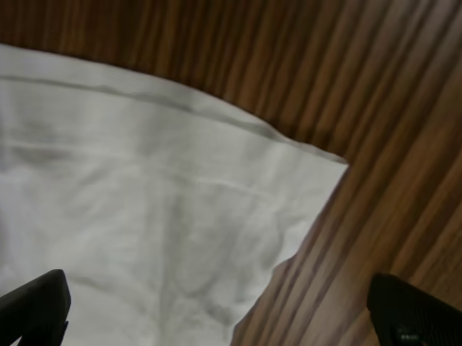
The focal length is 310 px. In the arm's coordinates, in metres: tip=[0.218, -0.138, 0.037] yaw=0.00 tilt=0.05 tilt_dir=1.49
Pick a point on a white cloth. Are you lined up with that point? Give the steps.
White cloth: at (103, 176)
Going straight down, the gripper lands at: (225, 208)
Offset right in the picture ≈ -0.052 m
Offset up in the picture ≈ 0.015 m
Picture right, in the arm's axes = (cos(yaw), sin(yaw)) = (cos(0.00), sin(0.00)) = (1.000, 0.000)
Picture up, in the arm's axes = (-sin(yaw), cos(yaw)) = (0.000, 1.000)
Move = offset right * picture right + offset up * picture up = -0.052 * (1.000, 0.000) + 0.015 * (0.000, 1.000) = (-0.052, 0.015) m
Goal = tip + move = (0.218, -0.138) + (-0.052, 0.015) = (0.166, -0.123) m
Distance to move = sqrt((-0.052)^2 + 0.015^2) = 0.054 m
Lined up (within 0.02 m)? 0.054 >= 0.02, so no
